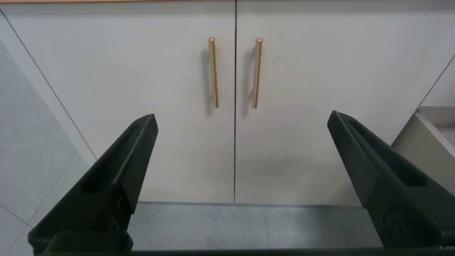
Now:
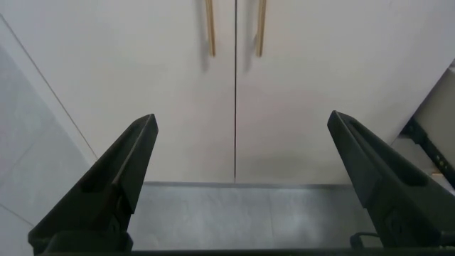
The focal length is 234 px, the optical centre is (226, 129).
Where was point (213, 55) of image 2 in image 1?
[216, 104]
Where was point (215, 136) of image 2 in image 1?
[217, 165]
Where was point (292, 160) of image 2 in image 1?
[286, 185]
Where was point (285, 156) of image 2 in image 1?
[279, 182]
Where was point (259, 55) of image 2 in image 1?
[255, 104]
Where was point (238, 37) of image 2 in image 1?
[238, 90]
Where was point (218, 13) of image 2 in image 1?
[221, 72]
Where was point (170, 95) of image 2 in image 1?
[177, 133]
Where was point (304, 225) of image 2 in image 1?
[298, 242]
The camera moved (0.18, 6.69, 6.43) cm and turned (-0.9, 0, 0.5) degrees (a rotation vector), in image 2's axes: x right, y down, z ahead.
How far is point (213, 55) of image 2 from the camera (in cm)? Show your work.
Match in image 1: (216, 104)
Lens distortion: small
With the camera's turn undone = (216, 104) rotated by (0.9, 0, -0.5) degrees = (216, 100)
Shift in y = 100 − 55 = 45 px
Pixels from centre = 100 − 129 = -29 px
Depth = (focal length × move down − pixels from centre × move ahead) / shift = (234 × 6.69 − (-29) × 6.43) / 45 = (1565.46 − (-186.47)) / 45 = 1751.93 / 45 = 38.9 cm
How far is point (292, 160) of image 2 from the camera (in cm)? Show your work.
Match in image 1: (286, 185)
Lens distortion: small
With the camera's turn undone = (286, 185) rotated by (0.9, 0, -0.5) degrees = (286, 181)
Shift in y = 181 − 160 = 21 px
Pixels from centre = 181 − 129 = 52 px
Depth = (focal length × move down − pixels from centre × move ahead) / shift = (234 × 6.69 − 52 × 6.43) / 21 = (1565.46 − 334.36) / 21 = 1231.1 / 21 = 58.6 cm
